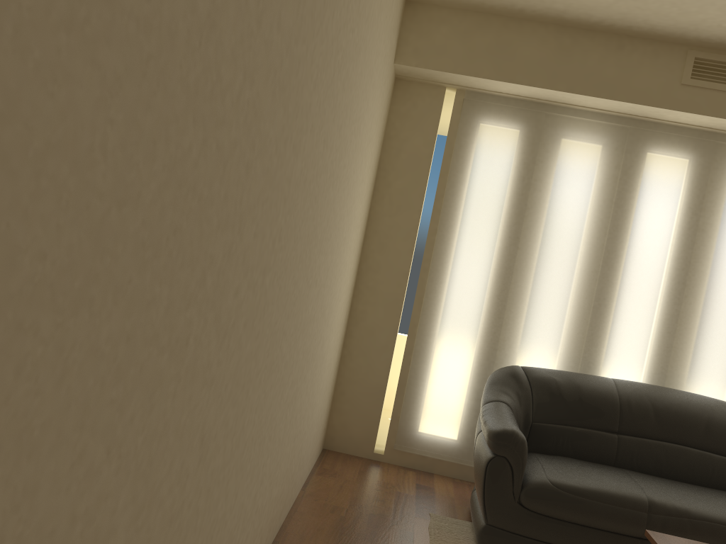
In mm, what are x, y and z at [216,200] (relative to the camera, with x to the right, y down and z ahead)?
(-292, -144, 1254)

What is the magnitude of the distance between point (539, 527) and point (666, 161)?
246cm

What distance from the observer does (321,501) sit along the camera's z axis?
3457 mm

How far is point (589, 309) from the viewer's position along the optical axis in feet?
13.7

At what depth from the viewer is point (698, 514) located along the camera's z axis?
10.3 feet

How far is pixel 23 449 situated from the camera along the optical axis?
76 centimetres

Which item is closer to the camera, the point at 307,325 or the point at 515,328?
the point at 307,325

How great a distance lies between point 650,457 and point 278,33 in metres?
3.37

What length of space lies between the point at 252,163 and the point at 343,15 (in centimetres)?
95

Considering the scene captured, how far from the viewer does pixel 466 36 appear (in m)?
3.93

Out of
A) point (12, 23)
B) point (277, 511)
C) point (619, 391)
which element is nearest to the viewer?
point (12, 23)

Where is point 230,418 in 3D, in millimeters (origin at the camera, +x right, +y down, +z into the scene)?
(-358, 399, 1704)

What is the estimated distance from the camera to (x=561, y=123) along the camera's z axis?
4162 millimetres

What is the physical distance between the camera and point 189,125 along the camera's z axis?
1052mm

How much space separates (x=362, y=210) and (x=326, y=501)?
1.71m

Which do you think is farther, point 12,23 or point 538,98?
point 538,98

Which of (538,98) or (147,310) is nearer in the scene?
(147,310)

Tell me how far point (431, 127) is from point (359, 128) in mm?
1329

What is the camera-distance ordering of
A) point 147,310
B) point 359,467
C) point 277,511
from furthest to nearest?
1. point 359,467
2. point 277,511
3. point 147,310

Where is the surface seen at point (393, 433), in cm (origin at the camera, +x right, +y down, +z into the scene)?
(21, 111, 431)

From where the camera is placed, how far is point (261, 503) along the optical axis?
7.92 feet

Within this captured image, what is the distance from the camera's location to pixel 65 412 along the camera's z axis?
84 centimetres

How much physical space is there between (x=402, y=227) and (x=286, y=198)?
2506 mm
